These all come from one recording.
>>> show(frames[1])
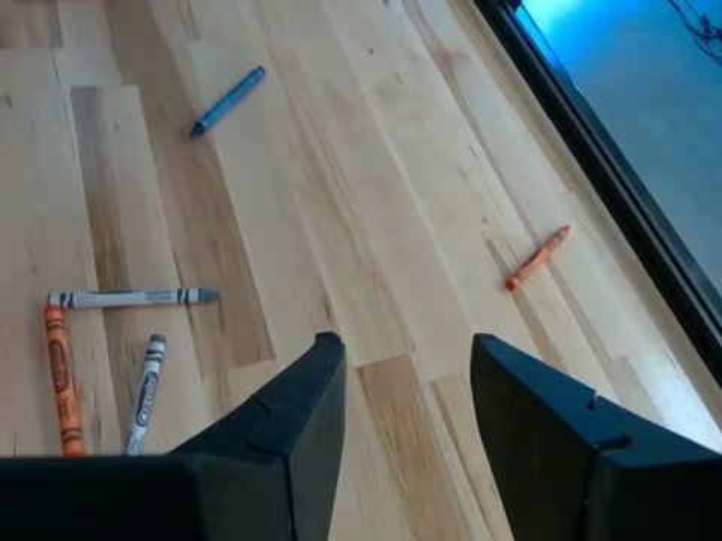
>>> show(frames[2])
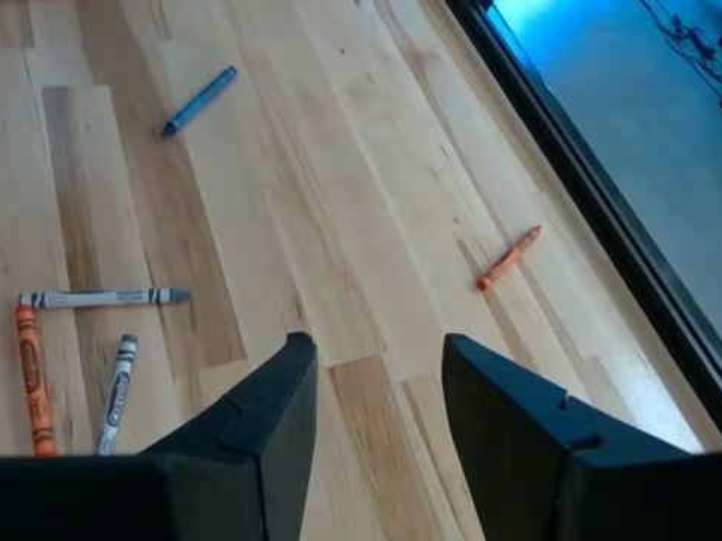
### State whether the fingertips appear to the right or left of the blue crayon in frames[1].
right

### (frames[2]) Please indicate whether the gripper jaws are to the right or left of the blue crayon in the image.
right

